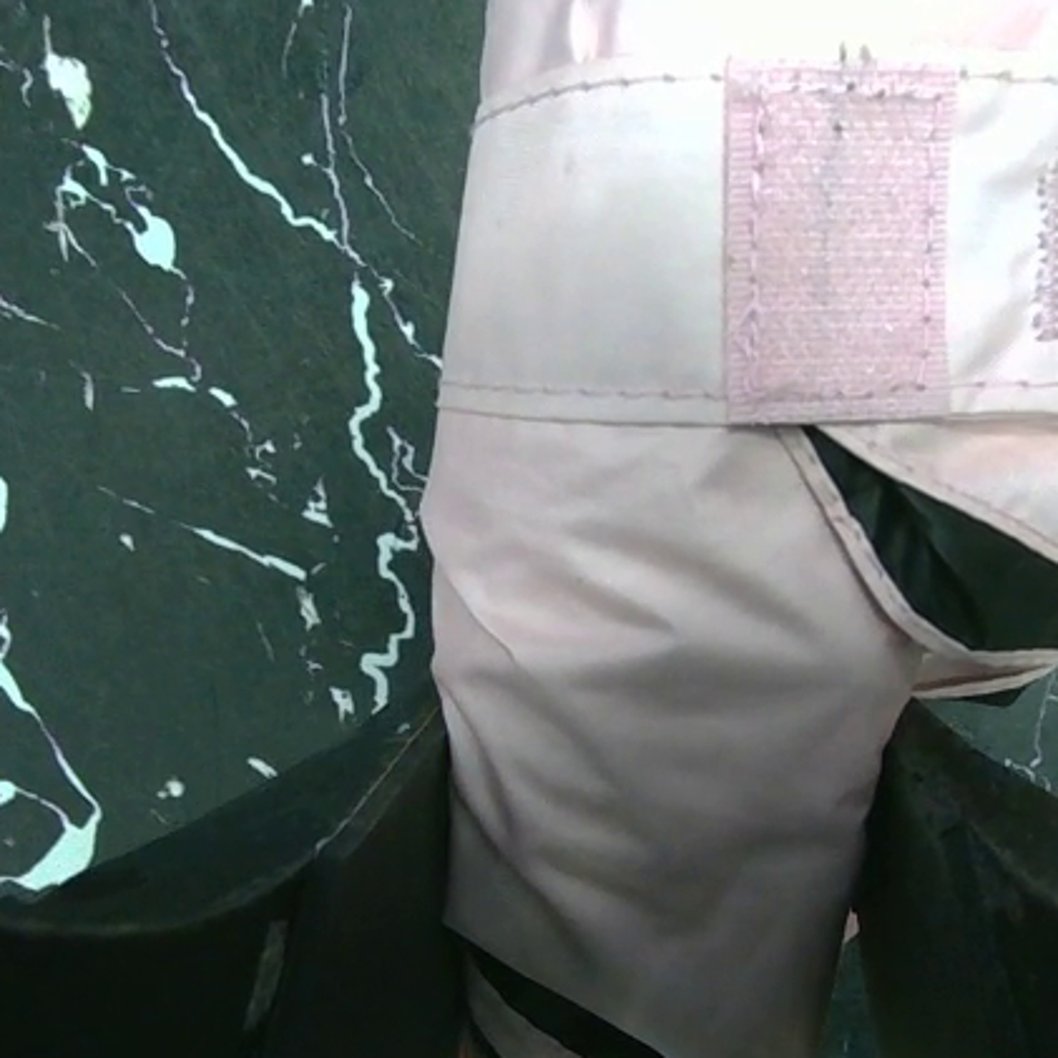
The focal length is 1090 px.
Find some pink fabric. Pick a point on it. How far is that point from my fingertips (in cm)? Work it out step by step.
Where the fingertips would meet: at (664, 682), depth ≈ 14.9 cm
Pink fabric: at (838, 129), depth ≈ 8.9 cm
Forward = object depth - fingertip depth = 8.9 - 14.9 = -6.0 cm
Right of the fingertips ≈ 1.5 cm
Down from the fingertips ≈ -5.3 cm
Total distance = √(forward² + right² + down²) = √((-6.0)² + 1.5² + (-5.3)²) = 8.1 cm
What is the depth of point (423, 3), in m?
0.138
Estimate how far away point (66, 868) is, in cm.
17.3
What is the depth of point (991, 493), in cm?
9.8
